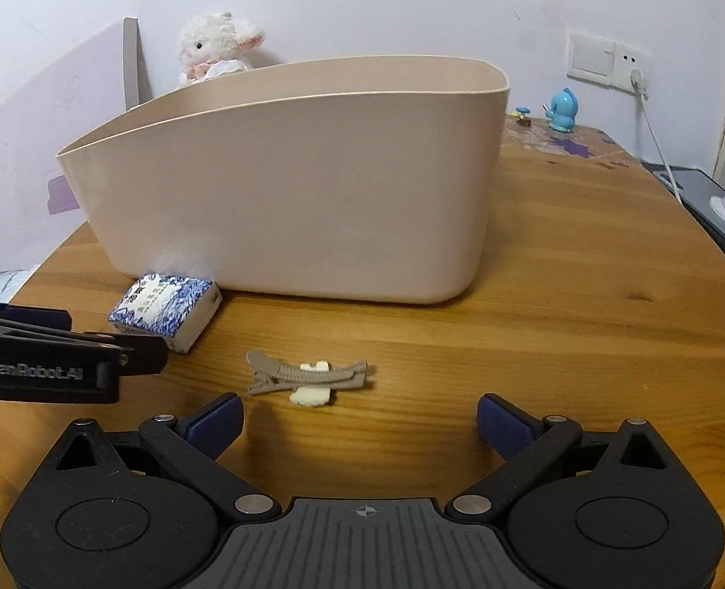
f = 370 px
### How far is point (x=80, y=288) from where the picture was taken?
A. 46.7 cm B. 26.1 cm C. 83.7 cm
B.

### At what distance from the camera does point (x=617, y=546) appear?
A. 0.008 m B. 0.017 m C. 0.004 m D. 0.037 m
D.

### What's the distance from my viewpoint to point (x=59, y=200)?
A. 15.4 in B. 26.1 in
B.

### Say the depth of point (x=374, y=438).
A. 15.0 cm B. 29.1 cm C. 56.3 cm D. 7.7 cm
A.

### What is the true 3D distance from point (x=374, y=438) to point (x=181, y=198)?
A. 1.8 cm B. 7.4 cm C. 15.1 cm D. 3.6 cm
C.

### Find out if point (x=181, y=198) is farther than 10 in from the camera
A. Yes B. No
B.

